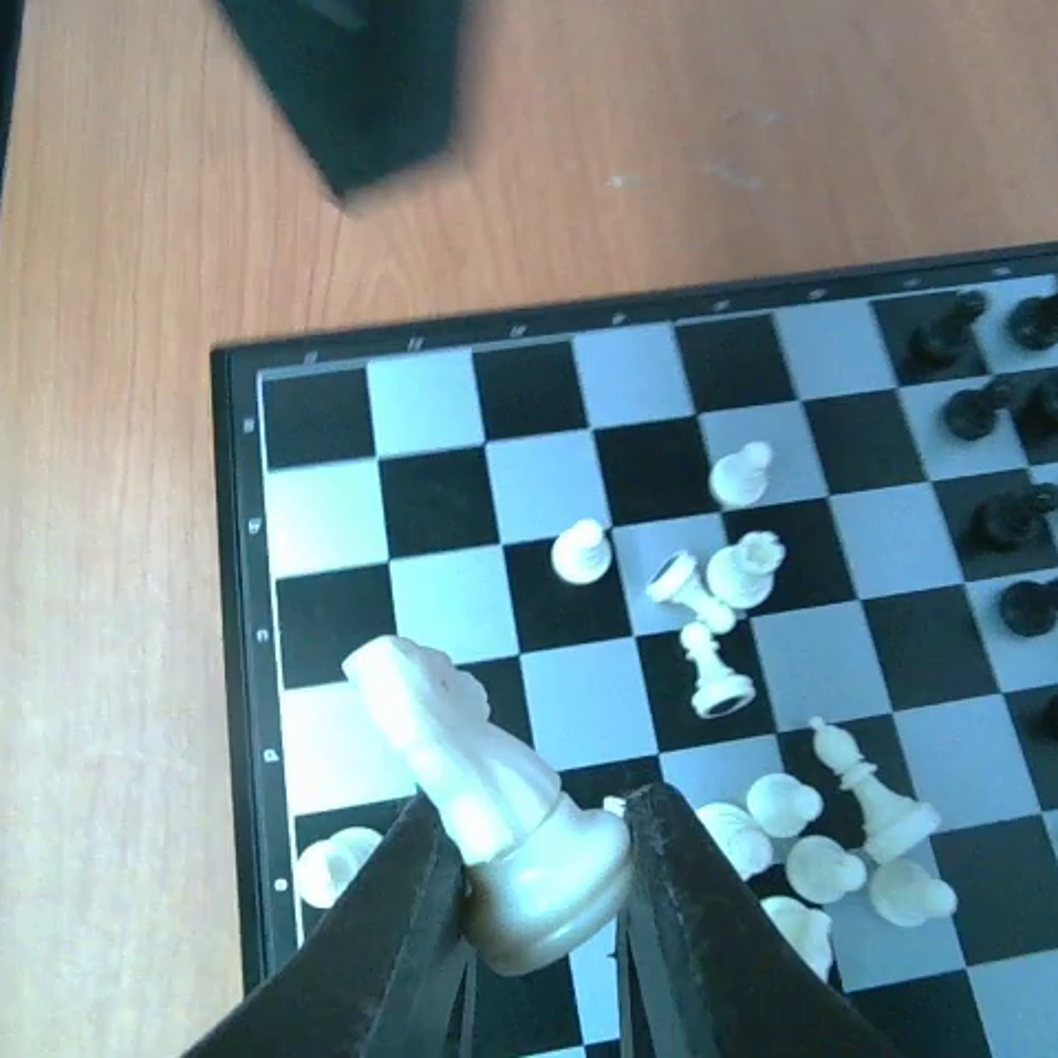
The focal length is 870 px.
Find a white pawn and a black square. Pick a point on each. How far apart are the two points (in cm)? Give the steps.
White pawn: at (825, 871), depth ≈ 20.5 cm
Black square: at (865, 441), depth ≈ 25.8 cm
Gap in the image plane ≈ 11.2 cm
Depth gap = 25.8 − 20.5 = 5.3 cm
Distance = √(gap in the image plane² + depth gap²) = √(11.2² + 5.3²) = 12.4 cm
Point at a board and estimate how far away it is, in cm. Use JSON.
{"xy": [408, 463], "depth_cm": 25.0}
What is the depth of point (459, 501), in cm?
24.7
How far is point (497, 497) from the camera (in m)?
0.248
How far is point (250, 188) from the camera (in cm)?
30.0
